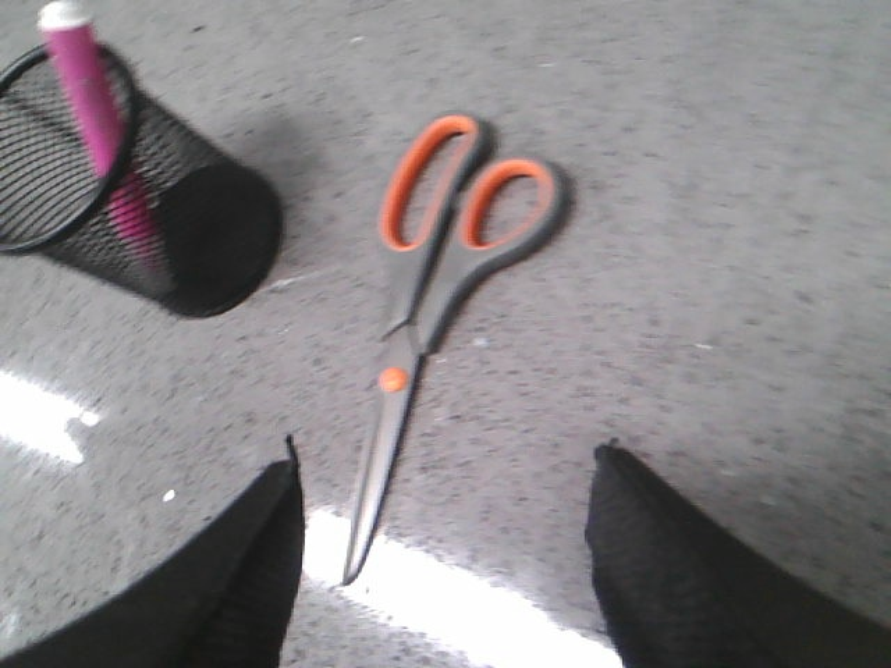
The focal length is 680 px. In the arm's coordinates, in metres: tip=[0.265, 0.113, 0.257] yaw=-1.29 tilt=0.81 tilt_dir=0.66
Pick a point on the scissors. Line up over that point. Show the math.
Scissors: pixel (435, 267)
Where the gripper would land: (600, 543)
Offset right in the picture: about -0.053 m
Offset up in the picture: about 0.111 m
Picture right, in the arm's axes = (cos(yaw), sin(yaw)) = (cos(-1.29), sin(-1.29)) = (0.277, -0.961)
Picture up, in the arm's axes = (-sin(yaw), cos(yaw)) = (0.961, 0.277)
Move = offset right * picture right + offset up * picture up = -0.053 * (0.277, -0.961) + 0.111 * (0.961, 0.277) = (0.092, 0.082) m
New position = tip + move = (0.265, 0.113) + (0.092, 0.082) = (0.357, 0.195) m
Length of the move = sqrt(0.092^2 + 0.082^2) = 0.123 m
Lined up before the move (within 0.02 m)? 0.123 >= 0.02, so no
